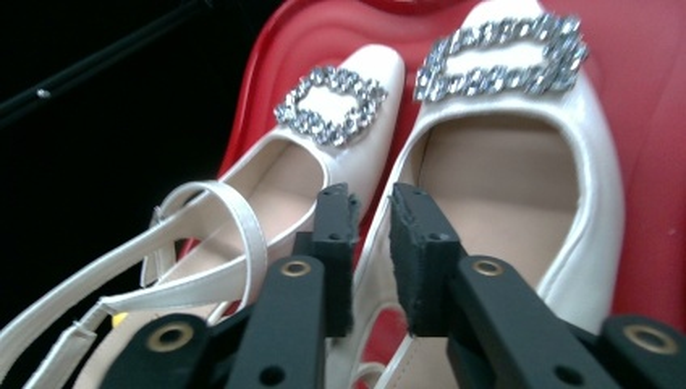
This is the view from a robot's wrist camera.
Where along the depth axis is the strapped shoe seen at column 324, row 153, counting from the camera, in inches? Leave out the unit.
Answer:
6.3
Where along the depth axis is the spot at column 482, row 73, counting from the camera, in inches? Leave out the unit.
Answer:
5.2
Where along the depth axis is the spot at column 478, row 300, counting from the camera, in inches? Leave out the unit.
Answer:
2.6
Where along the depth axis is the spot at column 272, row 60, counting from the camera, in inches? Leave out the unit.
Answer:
10.6
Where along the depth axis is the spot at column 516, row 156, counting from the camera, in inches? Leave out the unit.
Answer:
5.9
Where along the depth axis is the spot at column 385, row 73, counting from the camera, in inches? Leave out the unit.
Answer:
6.7
